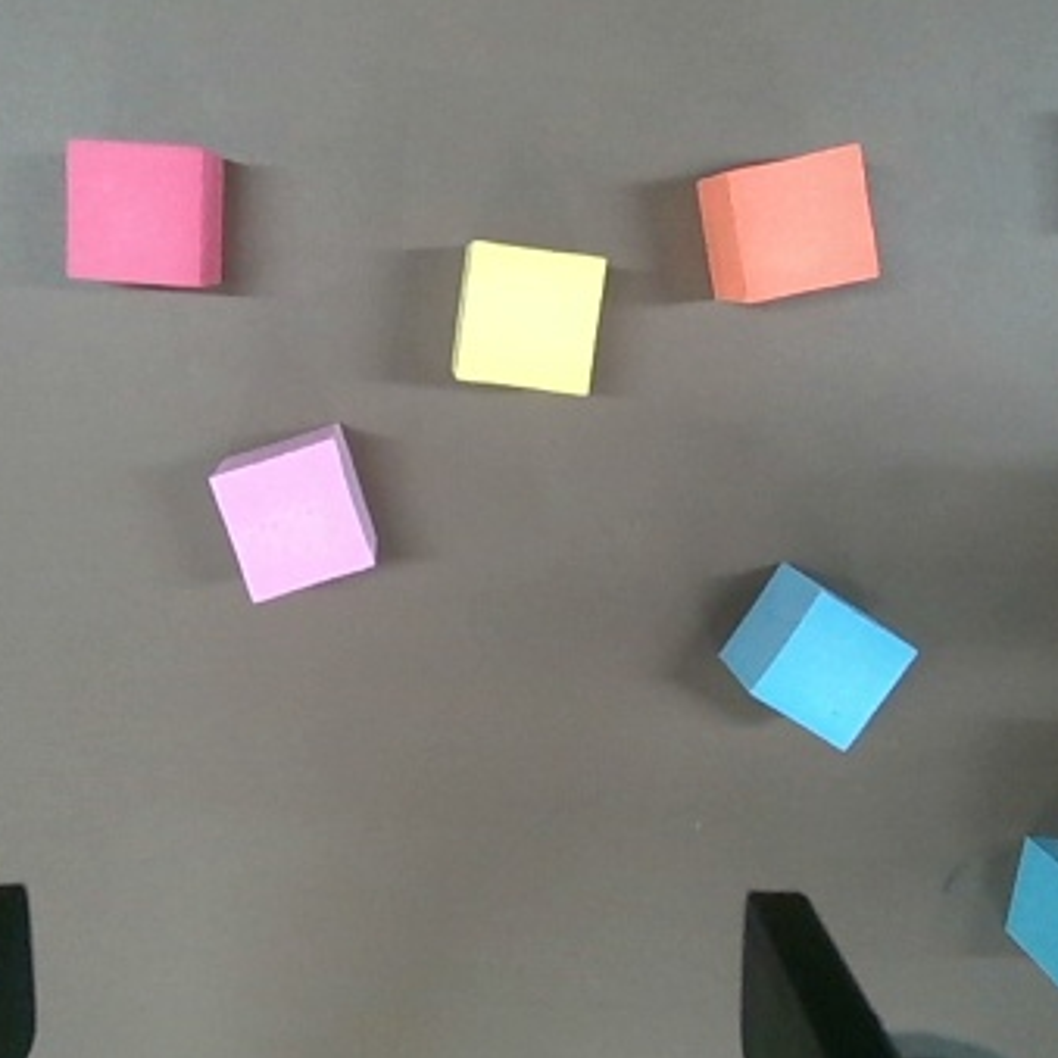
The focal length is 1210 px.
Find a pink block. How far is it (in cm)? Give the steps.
Position in the image: (145, 207)
Opposite edges: (67, 213), (220, 213)
Size in the image = 220 - 67 = 153 px
Actual size: about 6.5 cm
Distance from the camera = focal length * actual size / size in the image = 1210 * 6.5 / 153 = 51.4 cm
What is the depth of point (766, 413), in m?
0.621
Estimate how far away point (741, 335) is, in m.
0.612
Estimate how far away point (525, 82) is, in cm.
58.2
